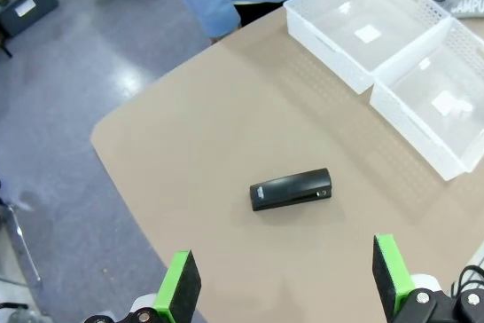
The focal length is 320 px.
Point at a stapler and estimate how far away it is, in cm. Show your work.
Pixel: (292, 188)
Opposite edges: (250, 198), (331, 182)
Size in pixels = √((331 - 250)² + (198 - 182)²) = 83 px
Physical size ≈ 11.4 cm
Distance from the camera = focal length × physical size / size in pixels = 320 × 11.4 / 83 = 44.0 cm
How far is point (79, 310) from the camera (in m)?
1.208
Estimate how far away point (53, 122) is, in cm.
163.5
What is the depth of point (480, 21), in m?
0.644
